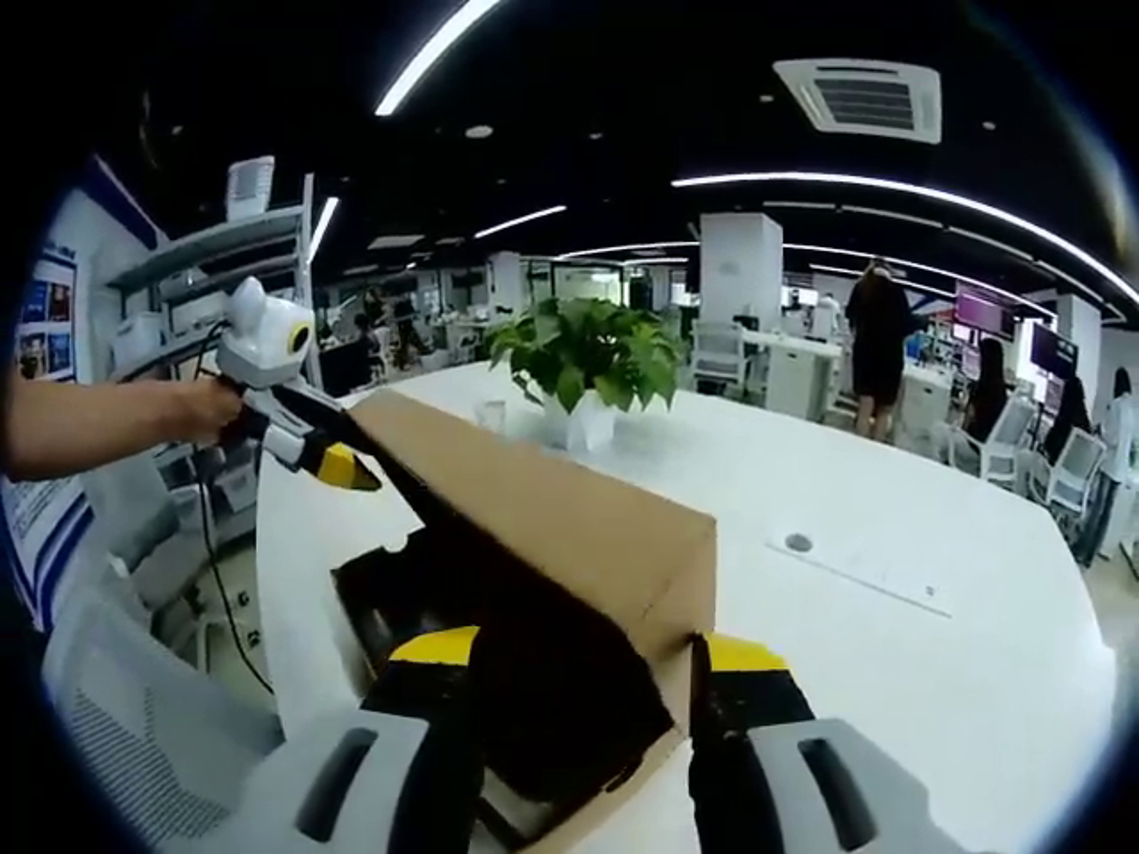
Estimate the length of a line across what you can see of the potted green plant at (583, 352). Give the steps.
Physical span ≈ 22.7 cm
Edge pixels: (550, 300), (619, 408)
Span in pixels = √((619 − 550)² + (408 − 300)²) = 128 px
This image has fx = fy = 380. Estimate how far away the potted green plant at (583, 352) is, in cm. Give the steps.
Distance = focal length × physical span / span in pixels = 380 × 22.7 / 128 = 67.4 cm
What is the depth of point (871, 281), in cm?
180.1
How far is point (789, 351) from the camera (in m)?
2.667
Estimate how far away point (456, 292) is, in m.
5.959
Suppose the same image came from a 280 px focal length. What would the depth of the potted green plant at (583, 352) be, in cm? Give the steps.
Distance = focal length × physical span / span in pixels = 280 × 22.7 / 128 = 49.7 cm
